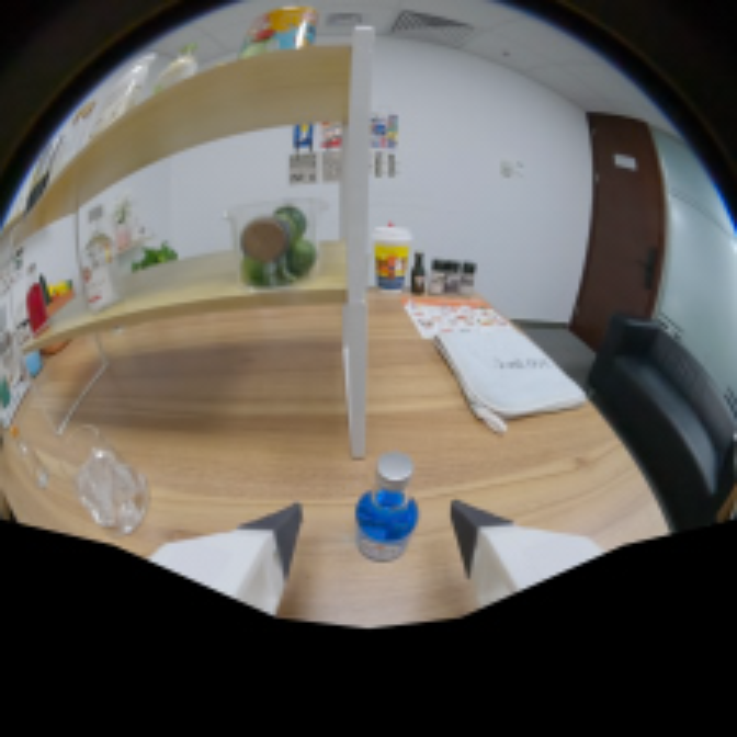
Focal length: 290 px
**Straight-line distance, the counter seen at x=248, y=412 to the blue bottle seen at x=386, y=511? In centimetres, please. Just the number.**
21.2

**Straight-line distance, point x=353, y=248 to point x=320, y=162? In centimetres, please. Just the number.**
189.2

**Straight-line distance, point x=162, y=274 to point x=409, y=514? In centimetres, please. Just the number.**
32.7

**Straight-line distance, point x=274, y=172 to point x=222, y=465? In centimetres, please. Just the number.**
194.3

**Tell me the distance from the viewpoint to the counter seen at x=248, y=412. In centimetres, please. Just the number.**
30.3

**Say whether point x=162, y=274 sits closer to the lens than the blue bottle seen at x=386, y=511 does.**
no

